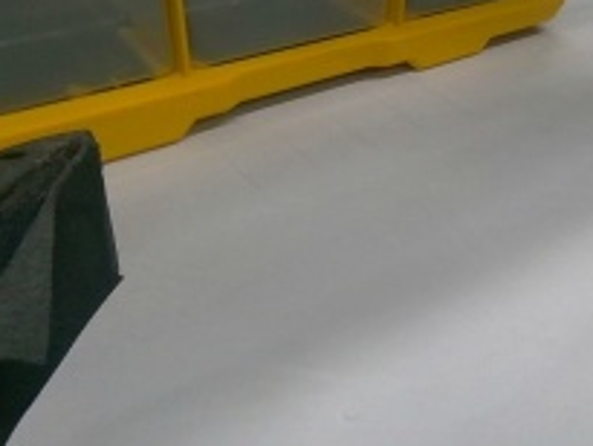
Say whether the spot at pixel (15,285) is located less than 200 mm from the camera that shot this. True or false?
True
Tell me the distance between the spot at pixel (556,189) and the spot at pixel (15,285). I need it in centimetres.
23.8 cm
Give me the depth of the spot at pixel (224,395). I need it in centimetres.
18.6 cm
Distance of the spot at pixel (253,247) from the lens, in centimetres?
23.6 cm
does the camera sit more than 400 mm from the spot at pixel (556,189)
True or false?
False
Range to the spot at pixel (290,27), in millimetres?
304 mm
